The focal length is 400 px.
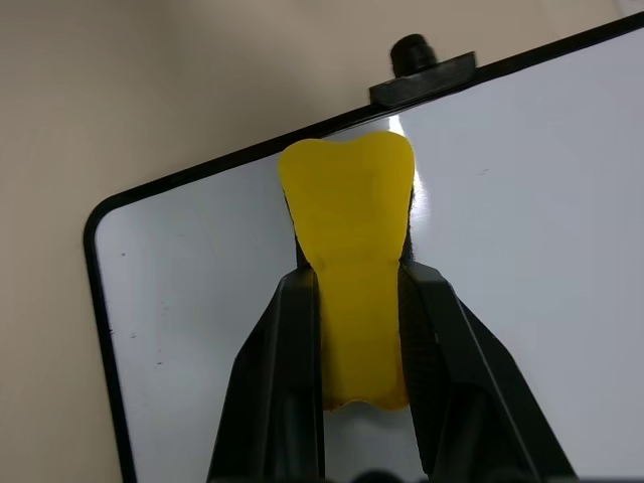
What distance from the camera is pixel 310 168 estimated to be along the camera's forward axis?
0.10 m

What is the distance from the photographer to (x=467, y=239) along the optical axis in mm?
115

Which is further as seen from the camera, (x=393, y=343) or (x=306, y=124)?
(x=306, y=124)

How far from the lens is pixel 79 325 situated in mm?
127

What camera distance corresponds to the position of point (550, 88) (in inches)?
4.55

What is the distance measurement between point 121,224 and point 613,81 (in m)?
0.16

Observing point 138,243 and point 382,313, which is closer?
point 382,313

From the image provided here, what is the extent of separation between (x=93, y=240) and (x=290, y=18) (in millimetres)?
101

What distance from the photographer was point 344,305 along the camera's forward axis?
91mm

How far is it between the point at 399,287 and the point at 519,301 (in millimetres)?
44

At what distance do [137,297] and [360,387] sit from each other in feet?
0.26

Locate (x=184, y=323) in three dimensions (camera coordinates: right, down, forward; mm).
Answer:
(-42, 26, 124)

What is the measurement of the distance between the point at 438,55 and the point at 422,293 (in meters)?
0.09

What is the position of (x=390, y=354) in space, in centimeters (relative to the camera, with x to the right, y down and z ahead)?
(1.7, 2.5, 8.9)

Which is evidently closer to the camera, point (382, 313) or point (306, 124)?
point (382, 313)

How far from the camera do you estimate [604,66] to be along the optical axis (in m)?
0.11

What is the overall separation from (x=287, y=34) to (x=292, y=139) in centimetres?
4.1

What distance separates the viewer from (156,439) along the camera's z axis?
0.12 meters

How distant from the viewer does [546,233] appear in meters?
0.11

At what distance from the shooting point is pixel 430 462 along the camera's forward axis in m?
0.07

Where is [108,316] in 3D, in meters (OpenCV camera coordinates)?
(-0.067, 0.024, 0.127)
